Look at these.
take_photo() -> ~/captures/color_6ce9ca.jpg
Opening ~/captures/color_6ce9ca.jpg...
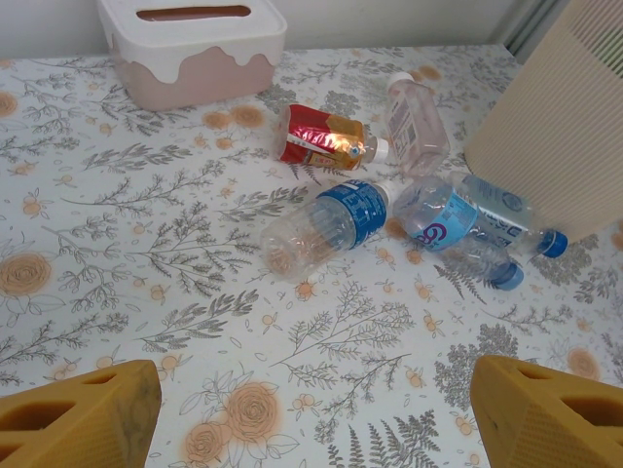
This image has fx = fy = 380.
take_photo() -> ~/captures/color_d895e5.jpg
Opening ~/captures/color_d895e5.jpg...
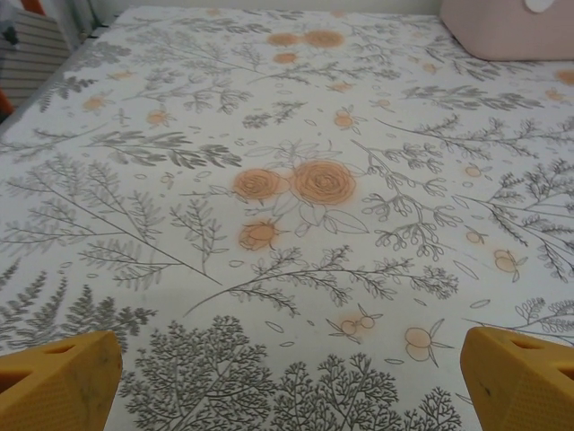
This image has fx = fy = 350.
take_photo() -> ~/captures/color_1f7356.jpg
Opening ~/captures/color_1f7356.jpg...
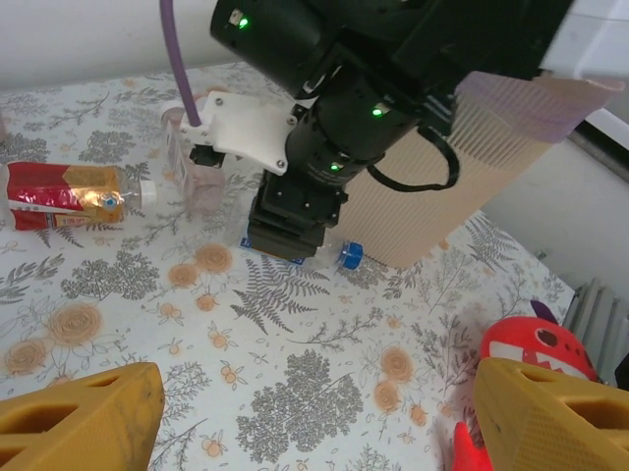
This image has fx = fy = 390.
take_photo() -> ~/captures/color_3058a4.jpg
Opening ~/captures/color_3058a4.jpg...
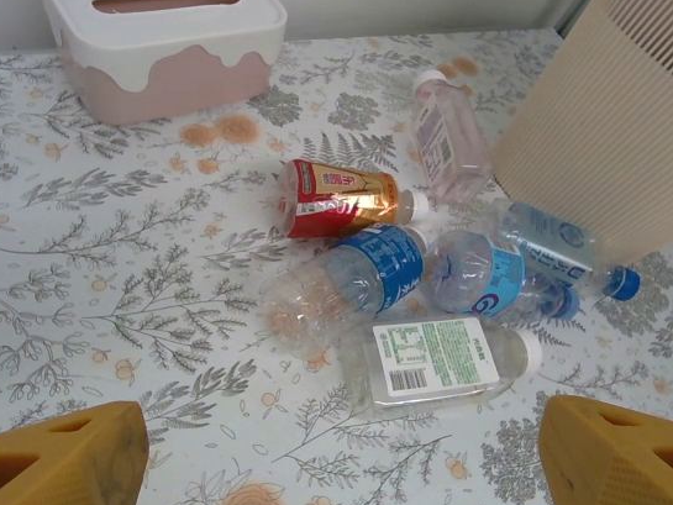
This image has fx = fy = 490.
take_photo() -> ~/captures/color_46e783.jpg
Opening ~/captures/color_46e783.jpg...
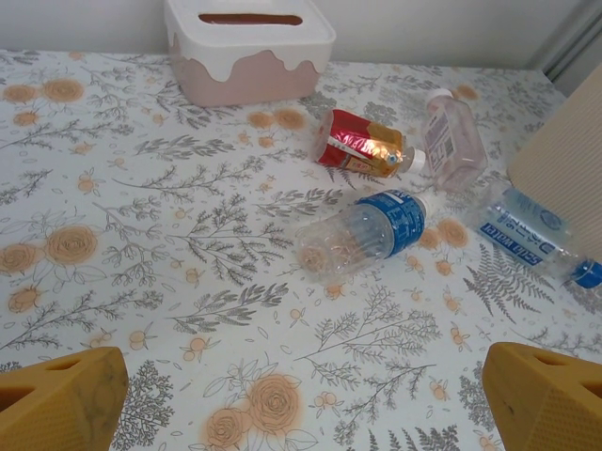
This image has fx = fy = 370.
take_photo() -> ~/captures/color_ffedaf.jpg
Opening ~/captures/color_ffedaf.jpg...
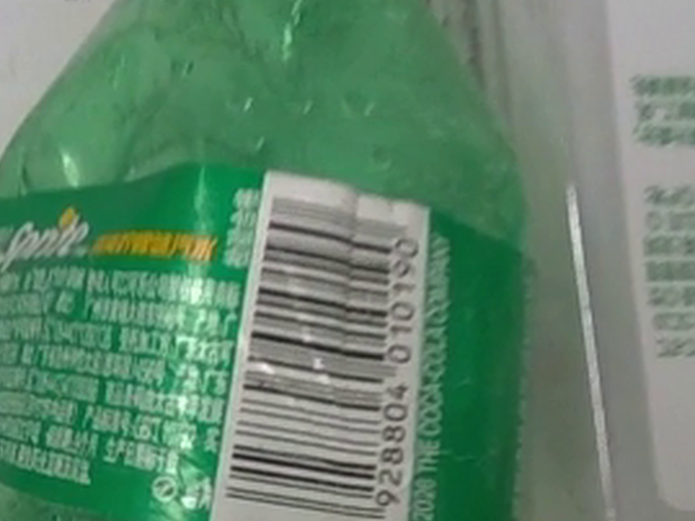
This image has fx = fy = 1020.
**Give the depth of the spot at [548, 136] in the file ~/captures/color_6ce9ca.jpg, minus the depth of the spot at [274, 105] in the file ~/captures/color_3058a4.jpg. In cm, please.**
-8.9

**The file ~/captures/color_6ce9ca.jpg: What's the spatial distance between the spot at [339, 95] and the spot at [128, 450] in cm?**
54.4

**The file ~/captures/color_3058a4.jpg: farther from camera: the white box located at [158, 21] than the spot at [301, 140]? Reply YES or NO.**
NO

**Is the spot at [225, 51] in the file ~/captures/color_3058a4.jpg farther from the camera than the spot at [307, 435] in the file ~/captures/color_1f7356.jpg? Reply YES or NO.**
YES

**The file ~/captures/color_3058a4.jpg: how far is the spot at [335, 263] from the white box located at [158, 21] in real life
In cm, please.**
24.9

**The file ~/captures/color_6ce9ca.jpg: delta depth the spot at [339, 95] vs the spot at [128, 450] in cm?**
47.7

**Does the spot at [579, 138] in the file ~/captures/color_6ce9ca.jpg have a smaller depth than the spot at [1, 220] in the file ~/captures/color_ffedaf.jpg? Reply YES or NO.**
NO

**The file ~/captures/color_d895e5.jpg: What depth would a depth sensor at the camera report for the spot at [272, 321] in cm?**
16.2

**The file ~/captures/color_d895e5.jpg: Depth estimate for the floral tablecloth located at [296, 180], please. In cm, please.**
22.1

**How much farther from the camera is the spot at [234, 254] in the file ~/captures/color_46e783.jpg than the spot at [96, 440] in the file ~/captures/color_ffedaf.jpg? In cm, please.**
27.7

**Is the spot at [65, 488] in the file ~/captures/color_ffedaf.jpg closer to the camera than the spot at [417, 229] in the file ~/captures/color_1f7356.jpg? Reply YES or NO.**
YES

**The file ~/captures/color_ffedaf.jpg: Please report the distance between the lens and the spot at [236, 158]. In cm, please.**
8.7

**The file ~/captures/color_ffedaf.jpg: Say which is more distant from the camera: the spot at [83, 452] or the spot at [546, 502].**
spot at [546, 502]

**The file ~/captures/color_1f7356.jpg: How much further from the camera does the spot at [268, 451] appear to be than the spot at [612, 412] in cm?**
26.4

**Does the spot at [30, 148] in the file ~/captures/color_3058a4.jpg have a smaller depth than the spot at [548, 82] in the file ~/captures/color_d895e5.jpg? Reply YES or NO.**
NO

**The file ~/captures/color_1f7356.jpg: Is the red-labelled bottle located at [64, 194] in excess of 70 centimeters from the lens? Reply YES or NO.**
NO

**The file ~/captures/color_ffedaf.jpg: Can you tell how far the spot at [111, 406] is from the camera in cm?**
8.3

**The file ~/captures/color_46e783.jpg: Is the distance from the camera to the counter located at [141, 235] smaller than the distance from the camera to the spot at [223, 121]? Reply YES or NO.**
YES

